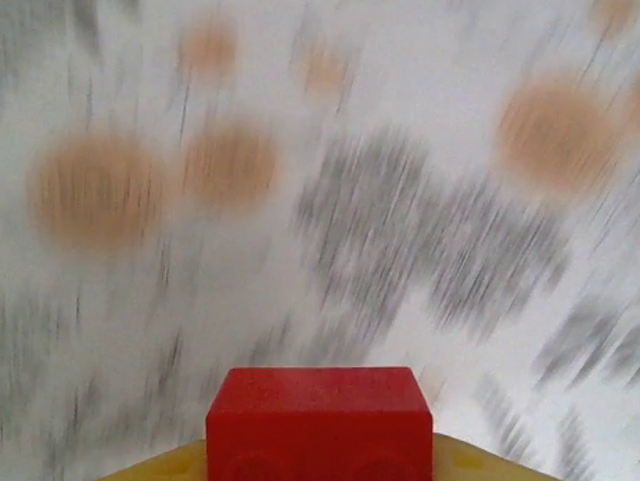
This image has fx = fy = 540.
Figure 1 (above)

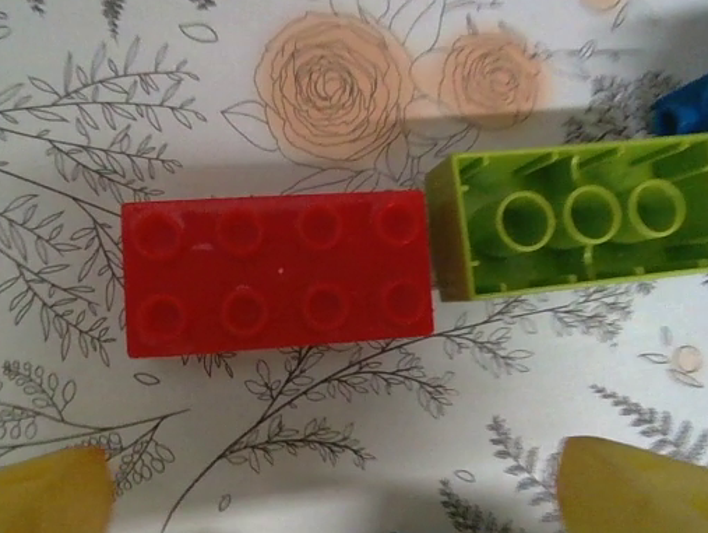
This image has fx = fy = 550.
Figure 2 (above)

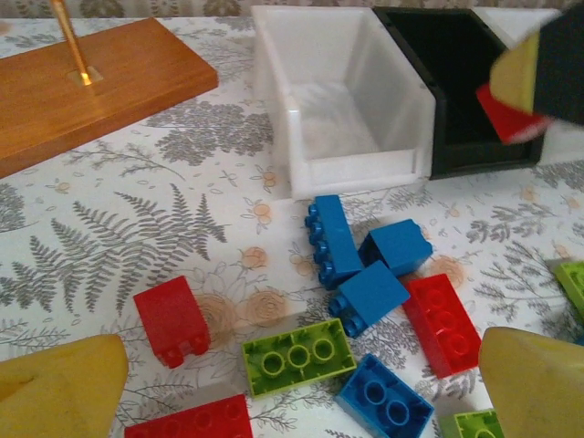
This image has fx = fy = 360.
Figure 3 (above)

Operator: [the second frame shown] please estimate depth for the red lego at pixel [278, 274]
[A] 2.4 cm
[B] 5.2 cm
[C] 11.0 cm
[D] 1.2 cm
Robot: C
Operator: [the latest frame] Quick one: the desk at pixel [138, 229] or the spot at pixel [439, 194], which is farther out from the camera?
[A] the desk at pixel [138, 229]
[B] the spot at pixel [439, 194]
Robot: B
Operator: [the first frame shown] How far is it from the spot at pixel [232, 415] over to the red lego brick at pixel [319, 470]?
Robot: 1.5 cm
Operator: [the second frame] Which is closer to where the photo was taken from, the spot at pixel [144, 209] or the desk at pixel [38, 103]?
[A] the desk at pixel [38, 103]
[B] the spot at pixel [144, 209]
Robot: B
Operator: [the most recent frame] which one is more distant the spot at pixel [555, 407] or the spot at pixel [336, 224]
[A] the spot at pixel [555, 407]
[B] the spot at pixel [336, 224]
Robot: B
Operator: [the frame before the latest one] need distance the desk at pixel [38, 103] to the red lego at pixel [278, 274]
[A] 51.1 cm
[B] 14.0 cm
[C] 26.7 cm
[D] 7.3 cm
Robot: D
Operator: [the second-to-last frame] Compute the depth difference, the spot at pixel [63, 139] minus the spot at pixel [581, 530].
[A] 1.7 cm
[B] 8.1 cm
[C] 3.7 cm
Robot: C
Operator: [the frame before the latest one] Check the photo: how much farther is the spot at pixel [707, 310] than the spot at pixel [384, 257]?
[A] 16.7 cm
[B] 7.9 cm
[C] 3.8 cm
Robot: C
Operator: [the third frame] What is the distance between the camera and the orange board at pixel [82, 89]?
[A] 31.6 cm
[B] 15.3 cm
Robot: A
